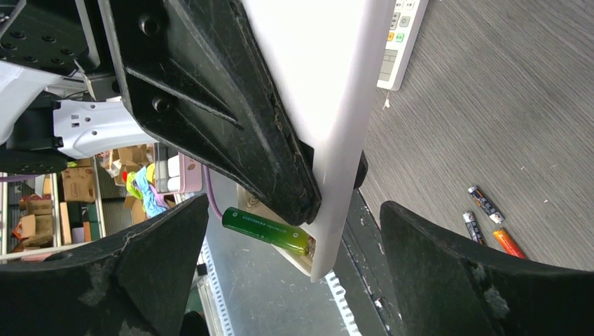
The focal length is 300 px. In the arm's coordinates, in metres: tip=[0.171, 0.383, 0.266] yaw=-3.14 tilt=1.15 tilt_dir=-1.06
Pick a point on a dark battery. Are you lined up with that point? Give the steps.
Dark battery: at (483, 202)
Where the gripper would land if lowered vertically: (292, 203)
Gap right in the picture ≈ 0.016 m
Gap up in the picture ≈ -0.010 m
Picture right, in the arm's axes = (cos(yaw), sin(yaw)) = (cos(-3.14), sin(-3.14)) = (-1.000, -0.002)
Picture up, in the arm's axes = (-sin(yaw), cos(yaw)) = (0.002, -1.000)
Move = gap right * picture right + gap up * picture up = 0.016 * (-1.000, -0.002) + (-0.010) * (0.002, -1.000) = (-0.016, 0.010) m
Goal = tip + move = (0.171, 0.383) + (-0.016, 0.010) = (0.155, 0.393) m
Distance to move = sqrt((-0.016)^2 + 0.010^2) = 0.019 m
Lined up (within 0.02 m)? 0.019 < 0.02, so yes
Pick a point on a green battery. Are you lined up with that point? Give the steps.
Green battery: at (287, 237)
Where the gripper would land if lowered vertically: (292, 203)
Gap right in the picture ≈ 0.014 m
Gap up in the picture ≈ -0.014 m
Picture right, in the arm's axes = (cos(yaw), sin(yaw)) = (cos(-3.14), sin(-3.14)) = (-1.000, -0.002)
Picture up, in the arm's axes = (-sin(yaw), cos(yaw)) = (0.002, -1.000)
Move = gap right * picture right + gap up * picture up = 0.014 * (-1.000, -0.002) + (-0.014) * (0.002, -1.000) = (-0.014, 0.014) m
Goal = tip + move = (0.171, 0.383) + (-0.014, 0.014) = (0.157, 0.397) m
Distance to move = sqrt((-0.014)^2 + 0.014^2) = 0.01980 m
Lined up (within 0.02 m)? 0.01980 < 0.02, so yes
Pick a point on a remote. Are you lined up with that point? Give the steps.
Remote: at (401, 45)
Where the gripper would land if lowered vertically: (292, 203)
Gap right in the picture ≈ -0.062 m (measured parallel to the ground, though from here the point appears right of the landing spot)
Gap up in the picture ≈ 0.170 m
Picture right, in the arm's axes = (cos(yaw), sin(yaw)) = (cos(-3.14), sin(-3.14)) = (-1.000, -0.002)
Picture up, in the arm's axes = (-sin(yaw), cos(yaw)) = (0.002, -1.000)
Move = gap right * picture right + gap up * picture up = -0.062 * (-1.000, -0.002) + 0.170 * (0.002, -1.000) = (0.062, -0.170) m
Goal = tip + move = (0.171, 0.383) + (0.062, -0.170) = (0.233, 0.213) m
Distance to move = sqrt(0.062^2 + (-0.170)^2) = 0.181 m
Lined up (within 0.02 m)? 0.181 >= 0.02, so no
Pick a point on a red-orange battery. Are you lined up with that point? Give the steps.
Red-orange battery: at (503, 238)
Where the gripper would land if lowered vertically: (292, 203)
Gap right in the picture ≈ 0.033 m
Gap up in the picture ≈ -0.043 m
Picture right, in the arm's axes = (cos(yaw), sin(yaw)) = (cos(-3.14), sin(-3.14)) = (-1.000, -0.002)
Picture up, in the arm's axes = (-sin(yaw), cos(yaw)) = (0.002, -1.000)
Move = gap right * picture right + gap up * picture up = 0.033 * (-1.000, -0.002) + (-0.043) * (0.002, -1.000) = (-0.033, 0.043) m
Goal = tip + move = (0.171, 0.383) + (-0.033, 0.043) = (0.138, 0.426) m
Distance to move = sqrt((-0.033)^2 + 0.043^2) = 0.054 m
Lined up (within 0.02 m)? 0.054 >= 0.02, so no
